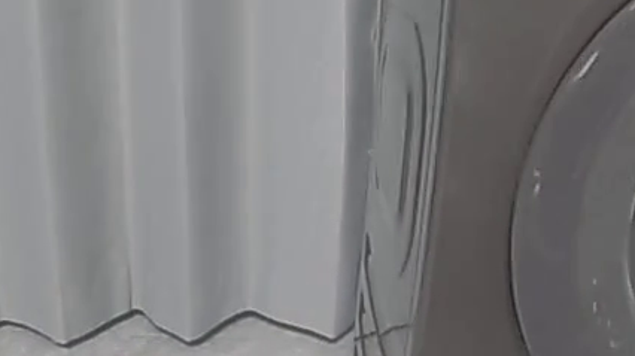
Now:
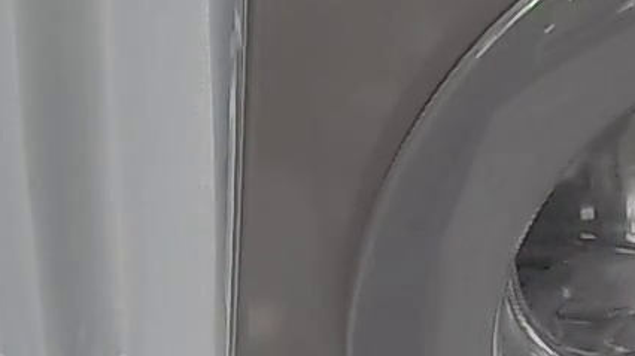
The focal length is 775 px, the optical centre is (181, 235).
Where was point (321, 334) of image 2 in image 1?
[490, 232]
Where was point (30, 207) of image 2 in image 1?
[184, 172]
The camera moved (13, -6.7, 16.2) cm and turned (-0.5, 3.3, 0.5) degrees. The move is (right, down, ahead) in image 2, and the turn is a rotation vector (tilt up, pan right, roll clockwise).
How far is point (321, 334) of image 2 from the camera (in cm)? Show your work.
Match in image 1: (490, 232)
Lens distortion: too large to triangulate
Estimated depth ≈ 43.9 cm
